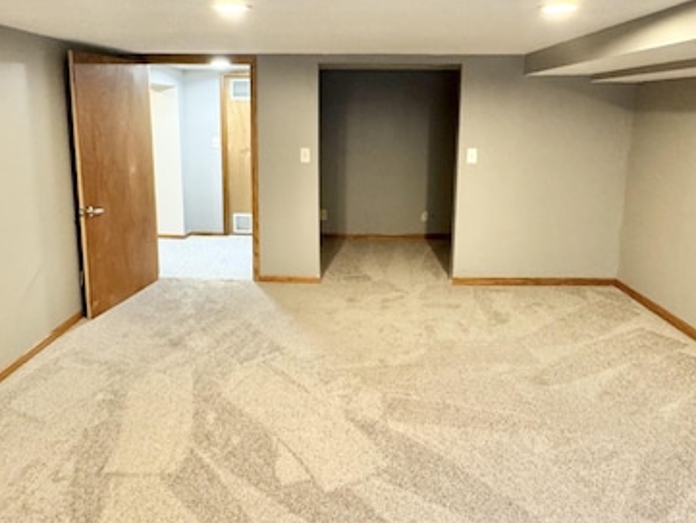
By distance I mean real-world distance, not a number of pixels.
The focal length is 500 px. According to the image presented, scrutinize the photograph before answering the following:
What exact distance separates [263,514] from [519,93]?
3.51 meters

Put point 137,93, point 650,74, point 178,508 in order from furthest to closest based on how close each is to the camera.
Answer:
point 137,93 > point 650,74 > point 178,508

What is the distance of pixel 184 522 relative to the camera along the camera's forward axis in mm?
1993

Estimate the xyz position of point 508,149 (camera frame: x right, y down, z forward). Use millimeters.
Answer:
(1338, -968, 4138)

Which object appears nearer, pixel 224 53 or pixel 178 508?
pixel 178 508

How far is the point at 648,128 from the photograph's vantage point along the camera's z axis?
386 centimetres

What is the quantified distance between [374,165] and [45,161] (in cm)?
351

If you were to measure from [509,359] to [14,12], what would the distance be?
3.31 meters

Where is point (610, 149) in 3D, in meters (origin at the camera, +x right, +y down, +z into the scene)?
(2.18, -0.96, 4.14)

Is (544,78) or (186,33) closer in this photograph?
(186,33)

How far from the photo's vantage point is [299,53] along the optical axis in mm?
3737

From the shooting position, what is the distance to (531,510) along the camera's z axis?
2099 mm

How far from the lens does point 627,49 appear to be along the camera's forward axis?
2373 mm

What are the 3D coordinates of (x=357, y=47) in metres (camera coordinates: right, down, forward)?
(0.07, -1.56, 3.41)

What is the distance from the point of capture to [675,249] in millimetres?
3659

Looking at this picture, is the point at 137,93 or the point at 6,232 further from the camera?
the point at 137,93

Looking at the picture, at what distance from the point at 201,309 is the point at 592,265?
3.33 m

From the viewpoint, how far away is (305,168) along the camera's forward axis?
4.21 m

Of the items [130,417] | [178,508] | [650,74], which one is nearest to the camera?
[178,508]

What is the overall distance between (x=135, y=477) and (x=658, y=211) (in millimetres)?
3830

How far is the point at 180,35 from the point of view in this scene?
2.93 meters

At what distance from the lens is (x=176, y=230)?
238 inches

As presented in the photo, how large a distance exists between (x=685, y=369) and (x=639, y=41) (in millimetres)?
1967
